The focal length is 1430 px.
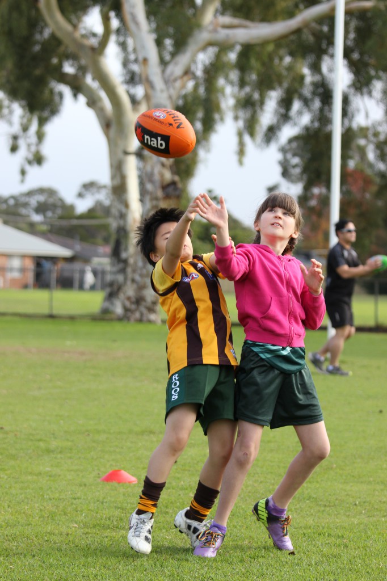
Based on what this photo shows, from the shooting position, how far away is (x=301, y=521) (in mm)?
8203

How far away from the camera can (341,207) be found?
45.4m

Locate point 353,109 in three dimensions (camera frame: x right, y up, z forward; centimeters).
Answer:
(481, 544, 4303)

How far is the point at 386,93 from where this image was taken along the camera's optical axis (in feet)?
135

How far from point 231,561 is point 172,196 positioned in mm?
32218

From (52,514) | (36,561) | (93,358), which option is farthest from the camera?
(93,358)

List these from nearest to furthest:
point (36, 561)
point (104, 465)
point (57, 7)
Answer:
point (36, 561) → point (104, 465) → point (57, 7)

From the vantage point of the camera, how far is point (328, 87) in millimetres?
44656

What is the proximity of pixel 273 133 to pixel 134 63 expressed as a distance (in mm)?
5016

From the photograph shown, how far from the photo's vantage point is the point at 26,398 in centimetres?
1605

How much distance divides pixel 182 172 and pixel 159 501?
1621 inches

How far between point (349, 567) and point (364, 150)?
3814cm

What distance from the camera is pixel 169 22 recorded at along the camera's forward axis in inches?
1556

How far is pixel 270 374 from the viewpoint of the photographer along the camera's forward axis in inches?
279

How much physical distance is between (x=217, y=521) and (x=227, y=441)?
0.42 m

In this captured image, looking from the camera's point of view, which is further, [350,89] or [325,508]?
[350,89]

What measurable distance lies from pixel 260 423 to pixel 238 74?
132 feet

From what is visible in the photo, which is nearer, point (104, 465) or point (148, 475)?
point (148, 475)

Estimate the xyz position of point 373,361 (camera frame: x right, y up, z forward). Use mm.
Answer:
(3146, -1243, 24969)

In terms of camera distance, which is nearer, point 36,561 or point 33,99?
point 36,561

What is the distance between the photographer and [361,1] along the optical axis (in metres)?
41.2

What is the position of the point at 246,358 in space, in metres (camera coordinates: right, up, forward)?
(0.27, -0.34, 7.25)

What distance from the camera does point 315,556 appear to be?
22.9 ft
